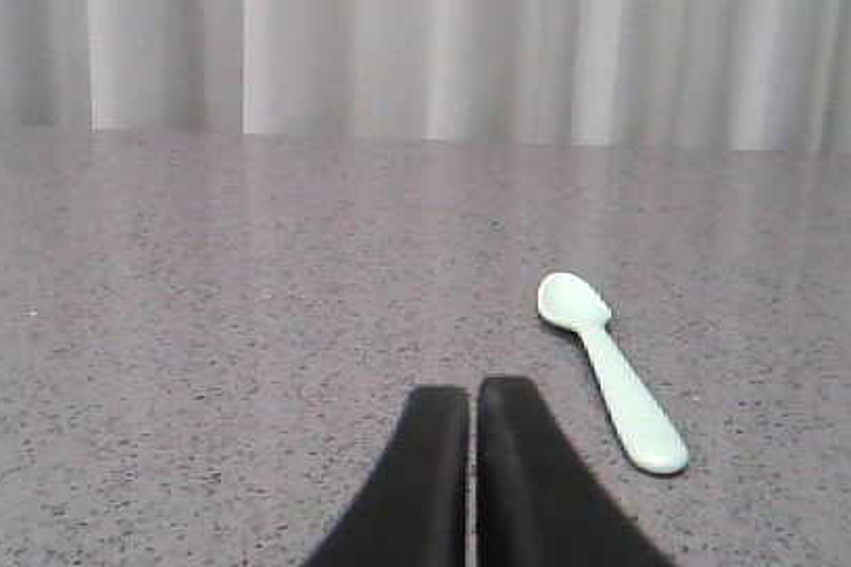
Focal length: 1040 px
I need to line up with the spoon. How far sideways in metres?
Right 0.057 metres.
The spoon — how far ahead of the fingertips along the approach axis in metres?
0.326 metres.
